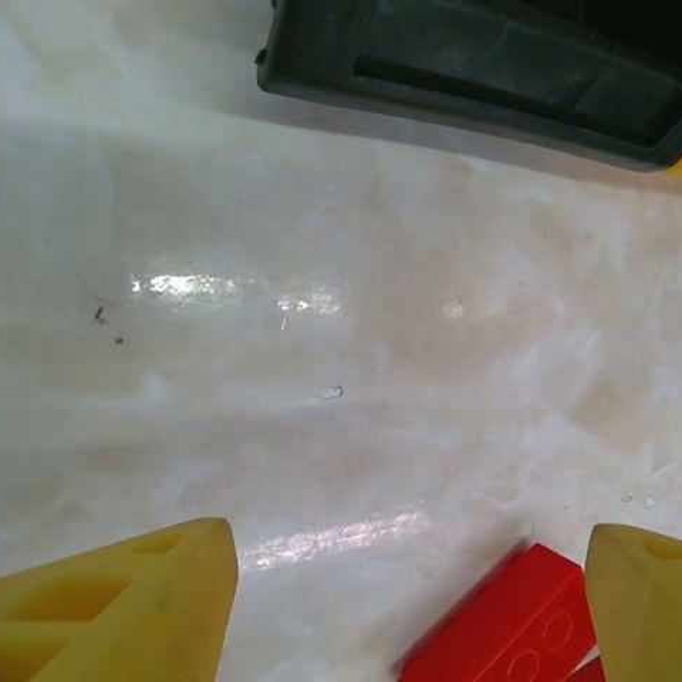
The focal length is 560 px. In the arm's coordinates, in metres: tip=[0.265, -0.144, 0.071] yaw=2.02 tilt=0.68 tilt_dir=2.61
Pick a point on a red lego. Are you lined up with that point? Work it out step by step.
Red lego: pixel (522, 628)
Where the gripper would land if lowered vertically: (283, 460)
Gap right in the image ≈ 0.063 m
Gap up in the image ≈ -0.055 m
Image right, in the arm's axes = (cos(yaw), sin(yaw)) = (cos(2.02), sin(2.02)) = (-0.434, 0.901)
Image up, in the arm's axes = (-sin(yaw), cos(yaw)) = (-0.901, -0.434)
Move = gap right × image right + gap up × image up = 0.063 × (-0.434, 0.901) + (-0.055) × (-0.901, -0.434) = (0.022, 0.081) m
Target = tip + move = (0.265, -0.144) + (0.022, 0.081) = (0.287, -0.063) m
Length of the move = √(0.022² + 0.081²) = 0.084 m
Lined up (within 0.02 m)? 0.084 ≥ 0.02, so no
